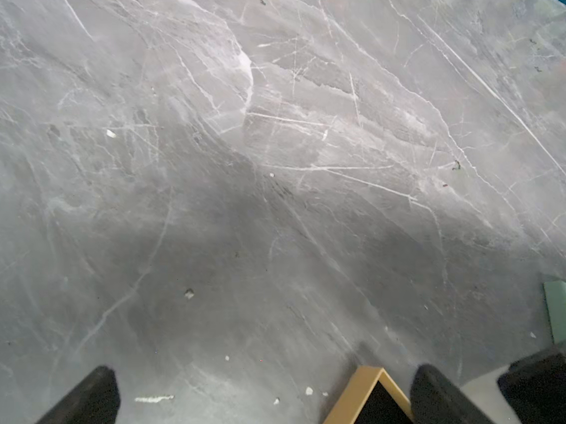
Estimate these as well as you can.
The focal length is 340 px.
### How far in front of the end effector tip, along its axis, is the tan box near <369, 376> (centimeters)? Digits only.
7.2

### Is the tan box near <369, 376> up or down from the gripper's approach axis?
down

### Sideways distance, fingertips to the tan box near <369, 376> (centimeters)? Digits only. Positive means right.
5.9

